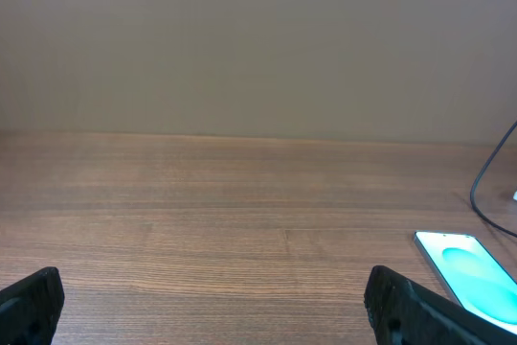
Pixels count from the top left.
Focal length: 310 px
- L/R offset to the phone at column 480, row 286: Right 27 cm
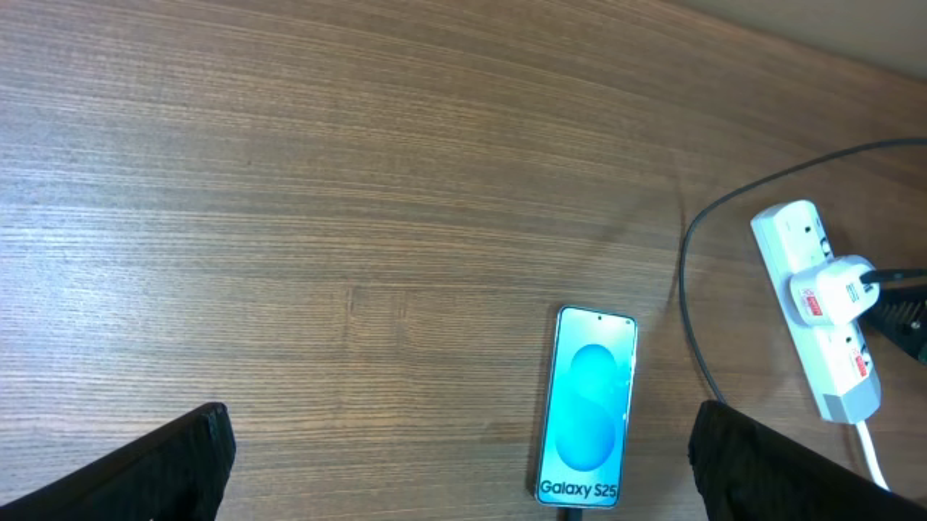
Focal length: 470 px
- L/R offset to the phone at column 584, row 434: Right 9 cm
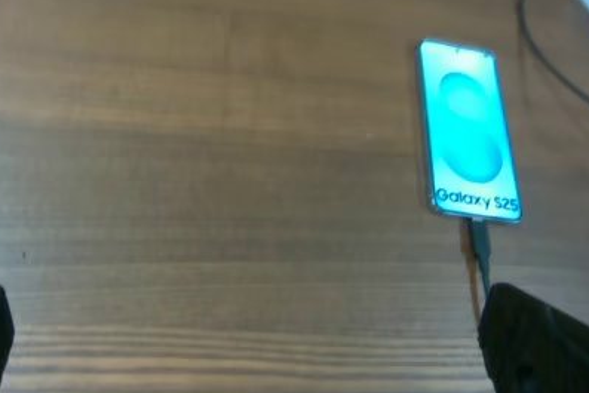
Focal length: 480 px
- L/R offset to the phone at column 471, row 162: Right 16 cm
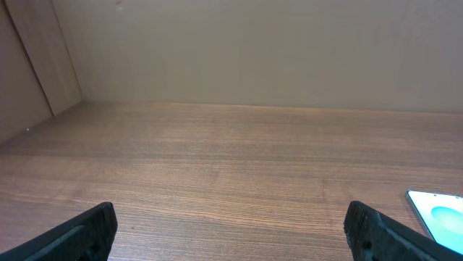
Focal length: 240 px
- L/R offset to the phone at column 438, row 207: Right 27 cm
